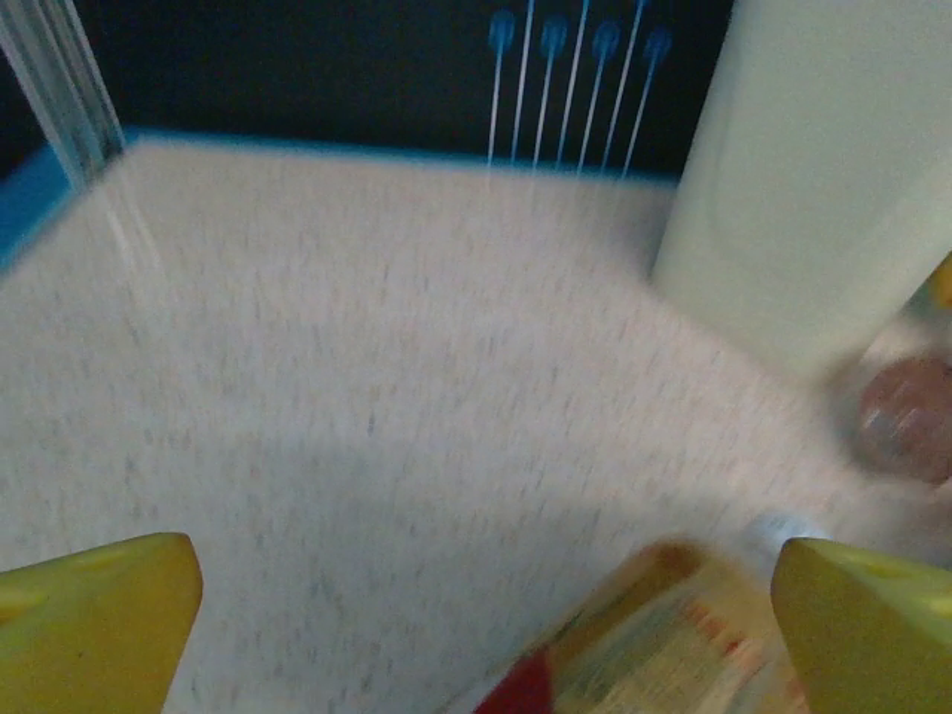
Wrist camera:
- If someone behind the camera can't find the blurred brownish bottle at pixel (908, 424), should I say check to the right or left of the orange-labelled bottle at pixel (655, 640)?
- right
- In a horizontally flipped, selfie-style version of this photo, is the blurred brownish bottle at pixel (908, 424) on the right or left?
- left
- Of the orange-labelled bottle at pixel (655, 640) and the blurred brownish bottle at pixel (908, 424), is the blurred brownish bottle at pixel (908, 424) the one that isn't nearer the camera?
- yes
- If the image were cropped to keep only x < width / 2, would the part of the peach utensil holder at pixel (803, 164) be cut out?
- yes
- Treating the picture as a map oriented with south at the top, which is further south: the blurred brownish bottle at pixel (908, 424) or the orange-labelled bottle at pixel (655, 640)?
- the blurred brownish bottle
